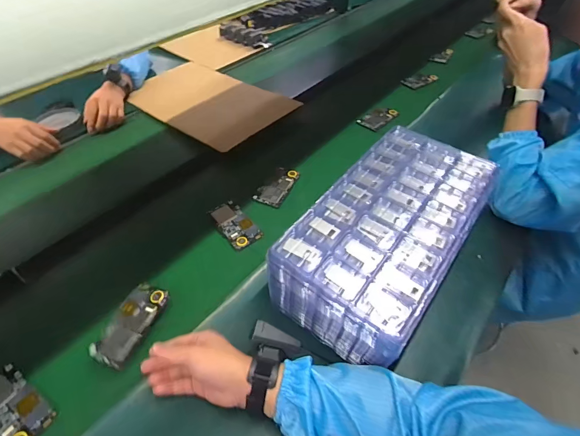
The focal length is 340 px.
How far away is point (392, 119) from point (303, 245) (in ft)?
2.08

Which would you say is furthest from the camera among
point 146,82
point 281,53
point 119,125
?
point 281,53

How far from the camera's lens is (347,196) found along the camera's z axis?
54.1cm

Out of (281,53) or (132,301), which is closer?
(132,301)

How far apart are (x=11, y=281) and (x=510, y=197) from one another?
3.035 ft

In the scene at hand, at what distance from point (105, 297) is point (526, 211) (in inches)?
31.29

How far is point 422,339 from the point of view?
1.877ft

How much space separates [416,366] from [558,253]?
415 millimetres

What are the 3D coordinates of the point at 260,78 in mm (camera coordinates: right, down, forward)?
(-129, -601, 1470)

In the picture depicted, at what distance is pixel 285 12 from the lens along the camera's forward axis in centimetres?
145.2

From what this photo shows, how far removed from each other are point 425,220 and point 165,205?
485mm

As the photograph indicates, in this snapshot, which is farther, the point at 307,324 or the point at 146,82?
the point at 146,82

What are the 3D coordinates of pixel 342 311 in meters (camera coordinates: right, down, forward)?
(0.065, 0.116, 0.424)

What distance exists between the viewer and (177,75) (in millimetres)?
1134

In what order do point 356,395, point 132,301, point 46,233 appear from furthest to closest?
point 46,233 → point 132,301 → point 356,395

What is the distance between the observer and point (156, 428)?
1.507 ft

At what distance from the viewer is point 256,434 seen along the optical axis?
462 millimetres

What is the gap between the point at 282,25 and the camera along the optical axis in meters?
1.42

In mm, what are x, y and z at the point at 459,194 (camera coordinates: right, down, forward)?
(276, -38, 556)

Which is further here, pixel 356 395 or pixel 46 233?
pixel 46 233

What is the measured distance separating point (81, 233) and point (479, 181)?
0.72 metres

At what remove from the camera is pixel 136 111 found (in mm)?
969

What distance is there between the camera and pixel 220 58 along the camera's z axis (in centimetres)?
127.7
